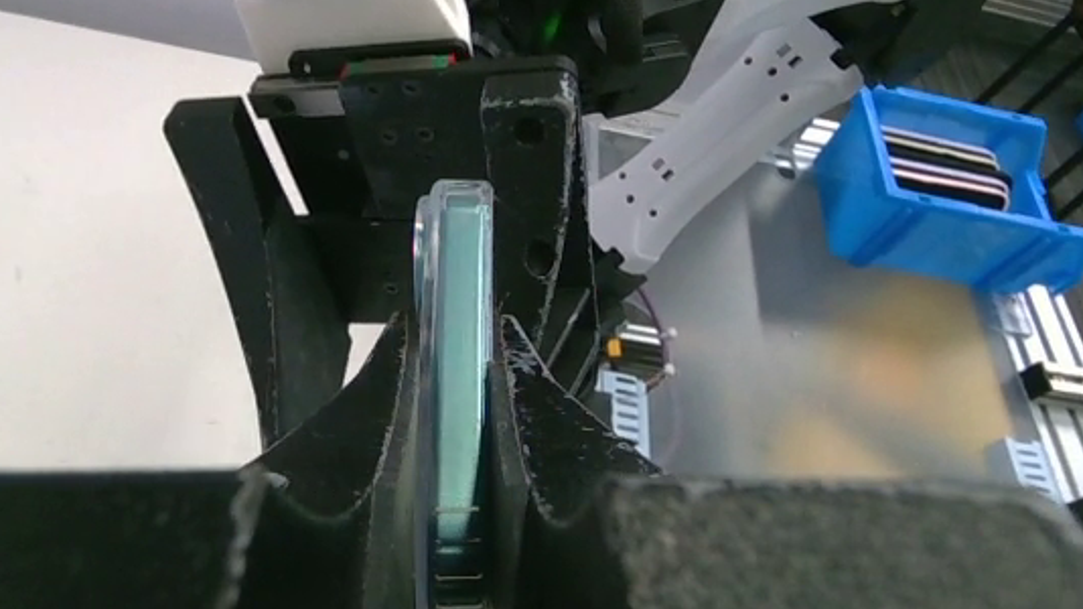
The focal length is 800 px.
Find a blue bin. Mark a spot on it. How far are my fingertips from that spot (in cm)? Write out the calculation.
Where the fingertips would meet: pixel (459, 331), depth ~ 14.9 cm
Blue bin: pixel (998, 252), depth ~ 75.2 cm
Ahead = object depth - fingertip depth = 75.2 - 14.9 = 60.3 cm
Right of the fingertips ~ 50.8 cm
Down from the fingertips ~ -0.5 cm
Total distance = sqrt(ahead**2 + right**2 + down**2) = sqrt(60.3**2 + 50.8**2 + (-0.5)**2) = 78.8 cm
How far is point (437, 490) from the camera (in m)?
0.104
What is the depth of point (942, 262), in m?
0.776
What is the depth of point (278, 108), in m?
0.219
